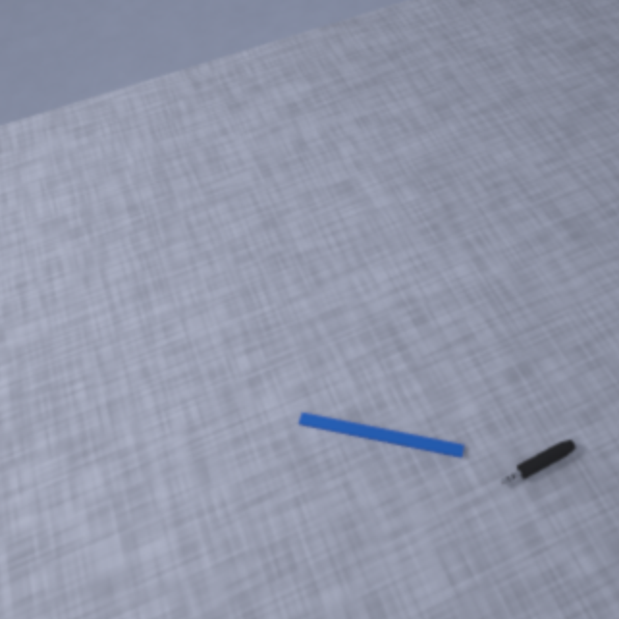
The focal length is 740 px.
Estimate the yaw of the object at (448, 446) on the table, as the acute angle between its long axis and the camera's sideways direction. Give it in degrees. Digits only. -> 17
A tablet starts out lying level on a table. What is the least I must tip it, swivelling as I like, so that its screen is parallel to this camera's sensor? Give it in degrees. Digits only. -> 34
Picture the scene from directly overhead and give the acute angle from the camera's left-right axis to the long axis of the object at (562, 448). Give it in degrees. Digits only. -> 24
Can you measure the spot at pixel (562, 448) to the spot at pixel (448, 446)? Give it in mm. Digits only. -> 71
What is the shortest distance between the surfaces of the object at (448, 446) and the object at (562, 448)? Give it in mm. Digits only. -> 28
